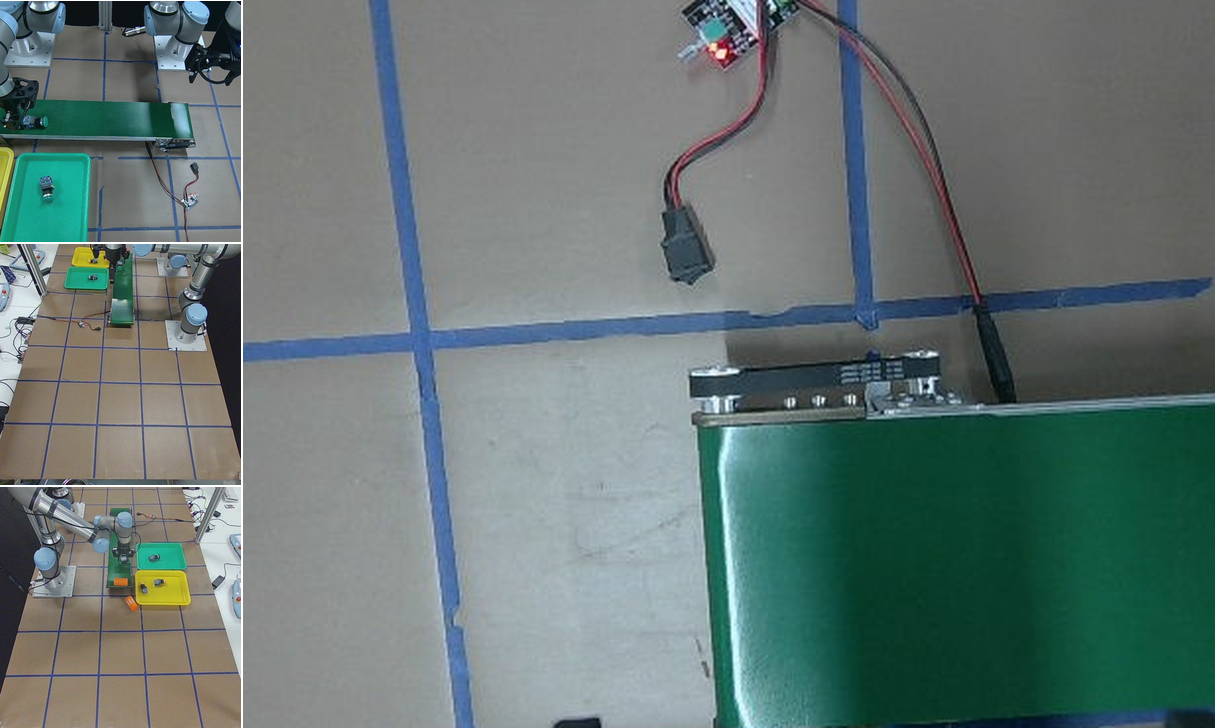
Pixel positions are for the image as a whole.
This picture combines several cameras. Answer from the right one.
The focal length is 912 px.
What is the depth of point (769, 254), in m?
0.486
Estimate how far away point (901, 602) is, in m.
0.432
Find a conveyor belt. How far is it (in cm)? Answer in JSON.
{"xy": [1058, 561], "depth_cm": 43.1}
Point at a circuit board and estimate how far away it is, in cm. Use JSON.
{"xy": [741, 17], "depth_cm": 46.5}
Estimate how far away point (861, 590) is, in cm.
43.1
